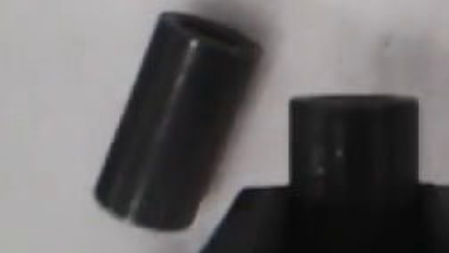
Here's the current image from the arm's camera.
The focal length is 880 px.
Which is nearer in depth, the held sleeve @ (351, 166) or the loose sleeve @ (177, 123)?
The held sleeve is closer.
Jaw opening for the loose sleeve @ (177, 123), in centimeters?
1.7 centimeters
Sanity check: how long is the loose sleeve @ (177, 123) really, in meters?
It comes to about 0.034 meters.
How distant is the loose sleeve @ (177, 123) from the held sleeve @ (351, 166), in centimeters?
The distance is about 3.6 centimeters.
